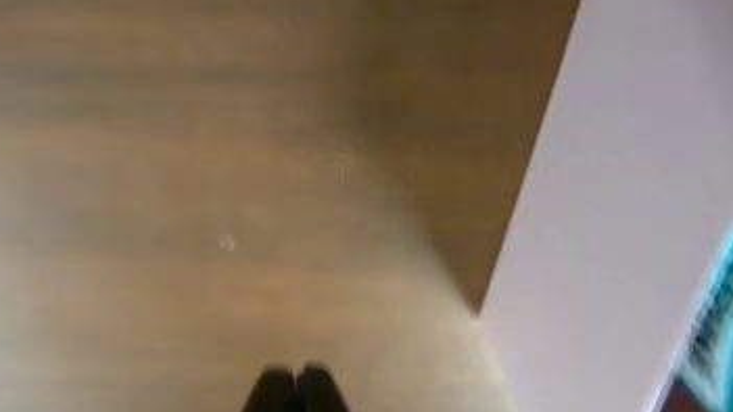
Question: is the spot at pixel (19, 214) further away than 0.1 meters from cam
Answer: yep

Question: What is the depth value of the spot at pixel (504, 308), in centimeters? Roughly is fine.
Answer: Close to 24 centimeters.

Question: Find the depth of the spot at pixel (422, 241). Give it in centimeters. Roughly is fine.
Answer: Looks like 24 centimeters.

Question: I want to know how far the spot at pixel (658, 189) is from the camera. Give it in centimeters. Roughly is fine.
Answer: Roughly 17 centimeters.

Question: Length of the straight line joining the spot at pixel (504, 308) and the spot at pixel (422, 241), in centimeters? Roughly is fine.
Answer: Close to 4 centimeters.

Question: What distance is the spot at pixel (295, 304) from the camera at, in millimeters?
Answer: The depth is 245 millimeters.

